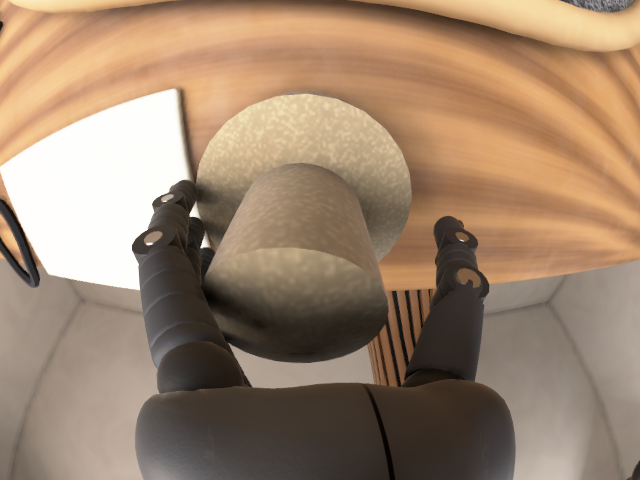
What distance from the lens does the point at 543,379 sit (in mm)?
1002

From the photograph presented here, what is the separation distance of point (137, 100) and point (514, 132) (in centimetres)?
28.8

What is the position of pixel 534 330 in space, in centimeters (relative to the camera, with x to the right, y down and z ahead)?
(172.0, 72.6, 134.4)

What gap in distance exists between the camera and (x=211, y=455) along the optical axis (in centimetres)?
2.2

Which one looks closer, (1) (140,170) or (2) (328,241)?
(2) (328,241)

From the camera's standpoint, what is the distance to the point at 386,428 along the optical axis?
26mm

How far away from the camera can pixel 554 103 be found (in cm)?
12.0

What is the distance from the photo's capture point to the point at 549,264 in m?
0.23

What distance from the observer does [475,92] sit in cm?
12.8

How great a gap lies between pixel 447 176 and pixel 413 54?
0.10 m

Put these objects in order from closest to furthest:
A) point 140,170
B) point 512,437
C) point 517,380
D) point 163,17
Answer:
point 512,437
point 163,17
point 140,170
point 517,380

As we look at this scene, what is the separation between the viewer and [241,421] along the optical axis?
0.03m

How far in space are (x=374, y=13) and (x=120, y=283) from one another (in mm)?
359

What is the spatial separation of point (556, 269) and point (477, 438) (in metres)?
0.39

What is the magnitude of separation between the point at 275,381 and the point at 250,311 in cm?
138.3

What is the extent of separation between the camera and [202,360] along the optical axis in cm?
3.8

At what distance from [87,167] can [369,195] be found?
0.775 ft

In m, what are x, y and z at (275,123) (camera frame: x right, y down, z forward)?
(-0.020, -0.051, 0.099)

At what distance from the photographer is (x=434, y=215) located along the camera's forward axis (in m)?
0.19

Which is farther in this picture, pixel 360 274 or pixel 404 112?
pixel 404 112

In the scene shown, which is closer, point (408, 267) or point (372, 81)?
point (372, 81)

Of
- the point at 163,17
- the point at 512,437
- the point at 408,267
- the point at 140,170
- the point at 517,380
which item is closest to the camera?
the point at 512,437

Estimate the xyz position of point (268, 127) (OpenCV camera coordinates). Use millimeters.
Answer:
(-23, -50, 99)
